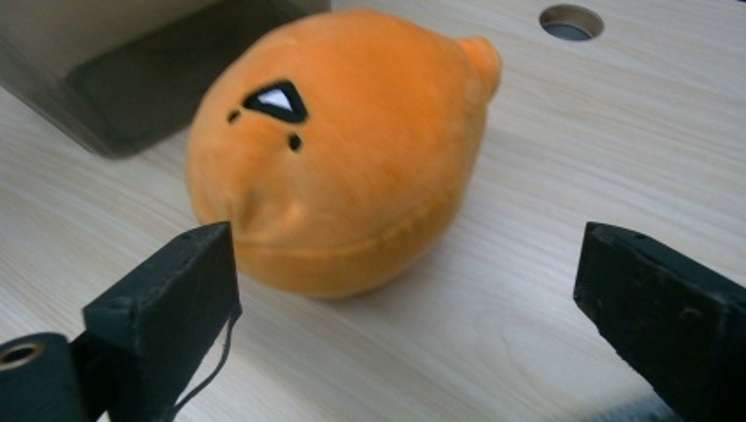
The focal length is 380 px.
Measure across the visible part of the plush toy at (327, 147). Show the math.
Actual size ~ 10.6 cm
Endpoints: (200, 110), (465, 187)
Size in pixels = sqrt((465 - 200)**2 + (187 - 110)**2) = 276 px
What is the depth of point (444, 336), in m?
0.19
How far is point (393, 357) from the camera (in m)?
0.18
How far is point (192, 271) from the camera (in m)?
0.07
